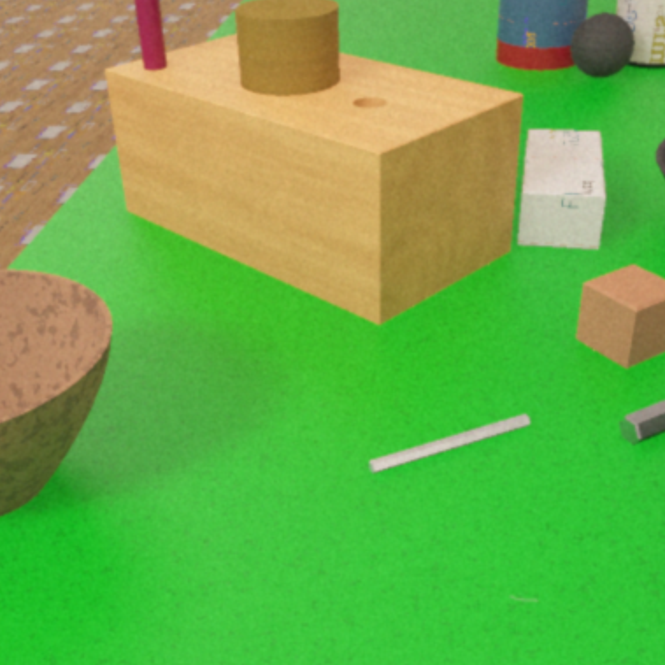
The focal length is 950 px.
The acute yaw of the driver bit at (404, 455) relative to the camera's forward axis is 67°.
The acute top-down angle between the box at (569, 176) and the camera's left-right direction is 78°.
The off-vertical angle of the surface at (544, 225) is 0°.
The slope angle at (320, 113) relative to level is 0°.
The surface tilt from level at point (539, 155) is 0°.
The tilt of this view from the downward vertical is 59°.
